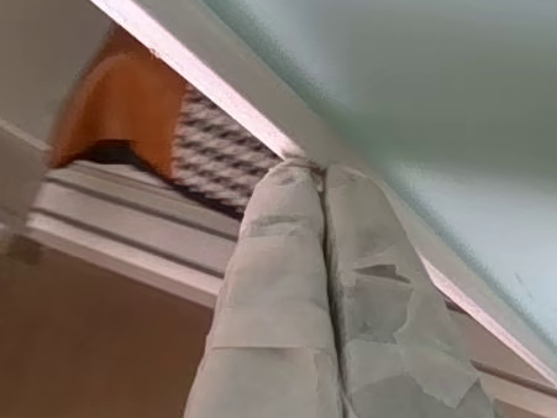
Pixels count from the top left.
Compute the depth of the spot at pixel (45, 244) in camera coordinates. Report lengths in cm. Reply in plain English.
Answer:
Measured from the camera, the spot at pixel (45, 244) is 101.9 centimetres away.
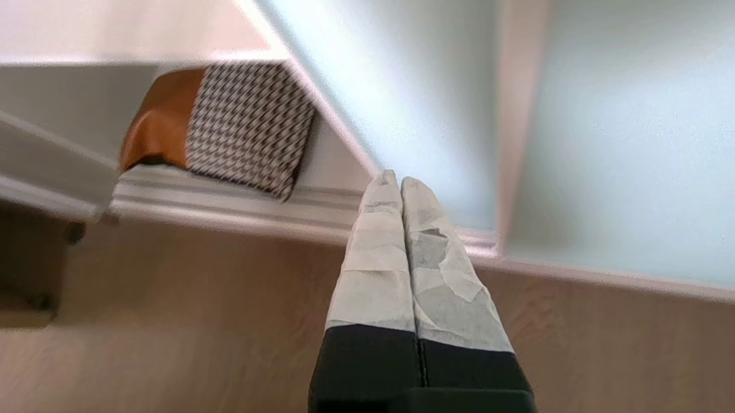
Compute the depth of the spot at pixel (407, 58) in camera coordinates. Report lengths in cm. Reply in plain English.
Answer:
Measured from the camera, the spot at pixel (407, 58) is 26.5 centimetres away.
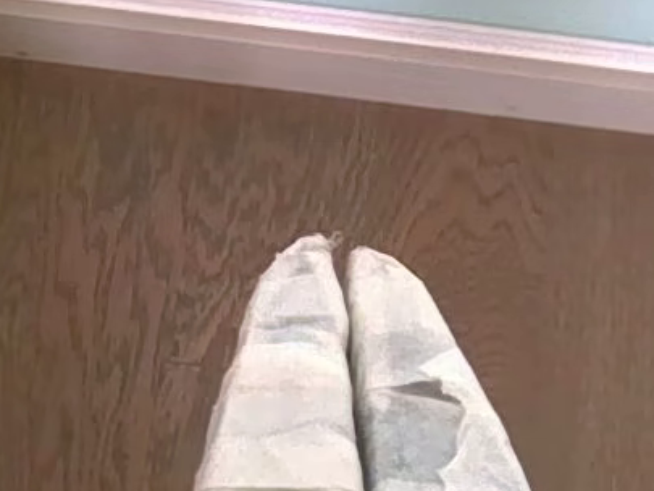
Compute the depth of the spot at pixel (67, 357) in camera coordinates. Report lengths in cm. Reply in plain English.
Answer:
Measured from the camera, the spot at pixel (67, 357) is 72.1 centimetres away.
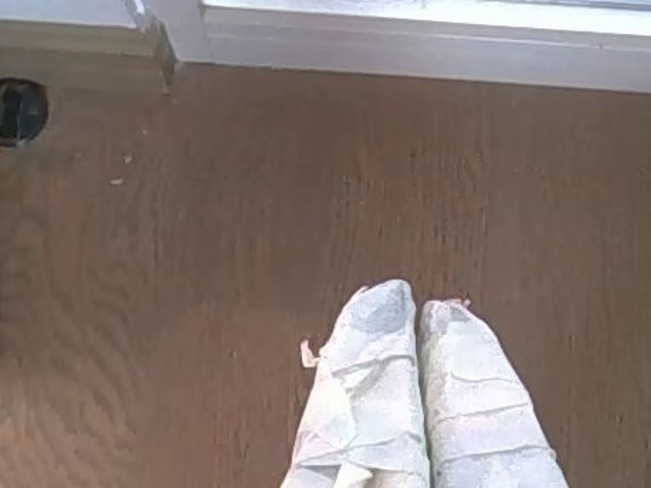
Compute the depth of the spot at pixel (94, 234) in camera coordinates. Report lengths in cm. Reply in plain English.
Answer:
Measured from the camera, the spot at pixel (94, 234) is 79.2 centimetres away.
